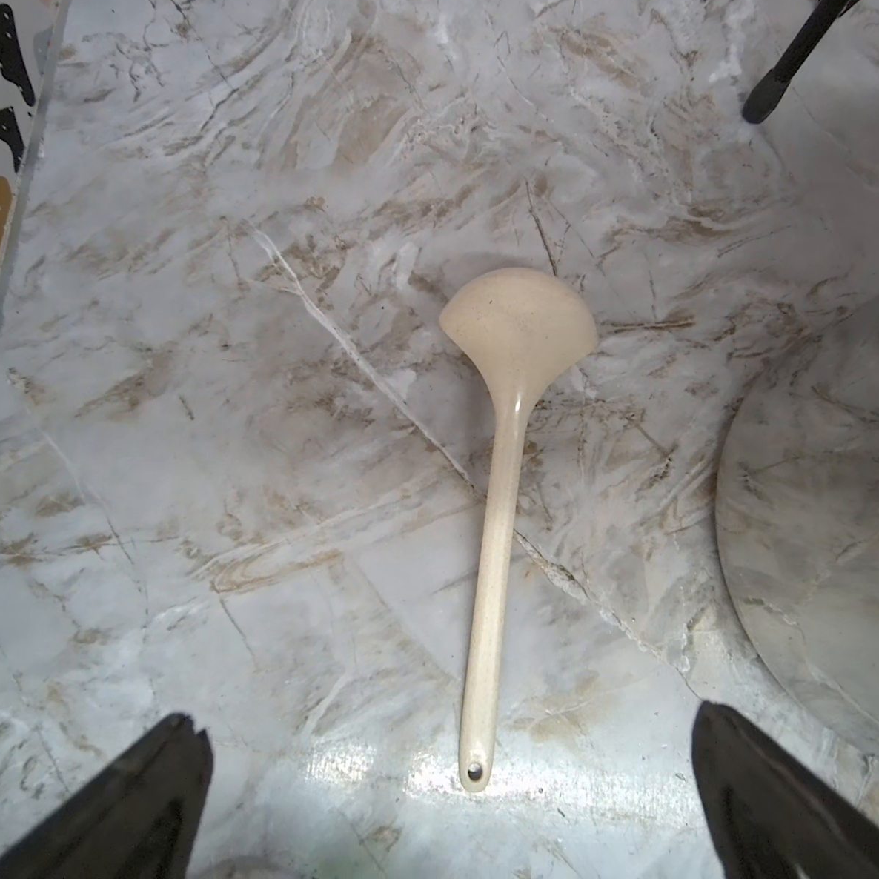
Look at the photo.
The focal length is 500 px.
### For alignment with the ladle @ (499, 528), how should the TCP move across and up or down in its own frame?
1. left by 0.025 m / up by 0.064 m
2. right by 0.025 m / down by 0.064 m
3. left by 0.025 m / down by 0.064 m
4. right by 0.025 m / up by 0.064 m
2.

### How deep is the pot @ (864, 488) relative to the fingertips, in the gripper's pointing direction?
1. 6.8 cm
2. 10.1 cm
2.

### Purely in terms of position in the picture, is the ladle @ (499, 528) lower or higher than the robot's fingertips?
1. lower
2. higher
2.

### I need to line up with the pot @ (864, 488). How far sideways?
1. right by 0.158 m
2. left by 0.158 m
1.

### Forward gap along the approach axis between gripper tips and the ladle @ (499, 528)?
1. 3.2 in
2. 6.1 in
2.

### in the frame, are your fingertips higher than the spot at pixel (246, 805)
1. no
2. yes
2.

